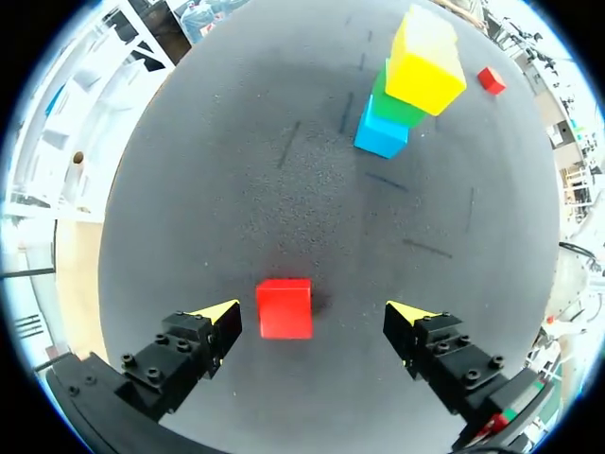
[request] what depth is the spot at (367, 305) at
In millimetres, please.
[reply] 132
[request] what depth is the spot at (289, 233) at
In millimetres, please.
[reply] 133
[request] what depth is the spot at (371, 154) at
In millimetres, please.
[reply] 136
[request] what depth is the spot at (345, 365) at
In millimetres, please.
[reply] 129
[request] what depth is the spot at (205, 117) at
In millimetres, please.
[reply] 135
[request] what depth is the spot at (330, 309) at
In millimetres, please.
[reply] 131
